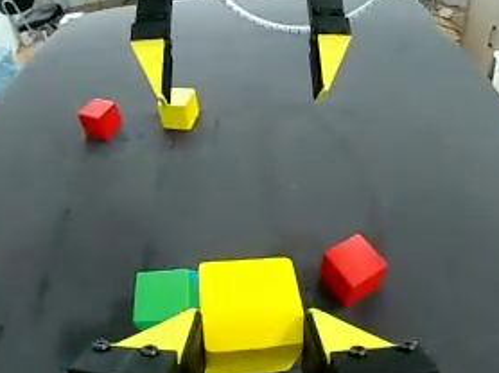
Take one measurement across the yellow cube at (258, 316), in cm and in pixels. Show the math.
Actual size ~ 2.9 cm
Edges: (204, 320), (303, 313)
Size in pixels = sqrt((303 - 204)**2 + (320 - 313)**2) = 99 px
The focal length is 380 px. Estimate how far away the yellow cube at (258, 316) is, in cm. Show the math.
Distance = focal length * actual size / size in pixels = 380 * 2.9 / 99 = 11.1 cm
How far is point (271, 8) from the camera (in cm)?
58.2
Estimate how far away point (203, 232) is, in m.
0.286
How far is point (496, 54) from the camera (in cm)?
153.6
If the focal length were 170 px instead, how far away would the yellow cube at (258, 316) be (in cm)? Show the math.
Distance = focal length * actual size / size in pixels = 170 * 2.9 / 99 = 5.0 cm
